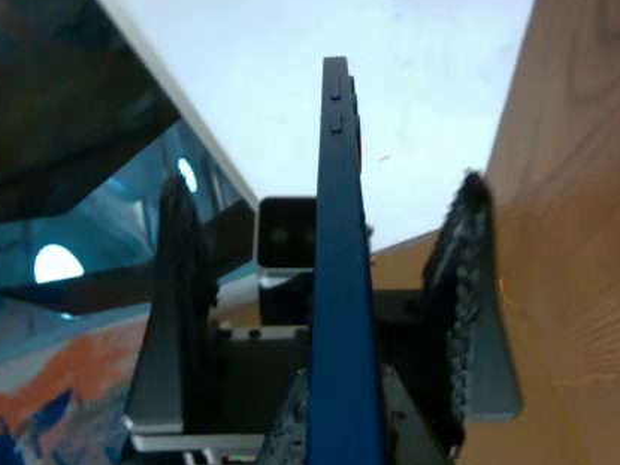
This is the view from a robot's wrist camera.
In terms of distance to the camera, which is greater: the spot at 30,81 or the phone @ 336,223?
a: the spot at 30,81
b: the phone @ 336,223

a

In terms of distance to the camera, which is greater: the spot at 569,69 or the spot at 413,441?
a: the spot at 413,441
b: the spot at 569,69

b

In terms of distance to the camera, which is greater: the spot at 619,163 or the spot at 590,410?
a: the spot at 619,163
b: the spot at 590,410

b

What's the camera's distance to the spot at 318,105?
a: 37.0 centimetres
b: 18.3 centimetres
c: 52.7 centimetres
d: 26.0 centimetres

c

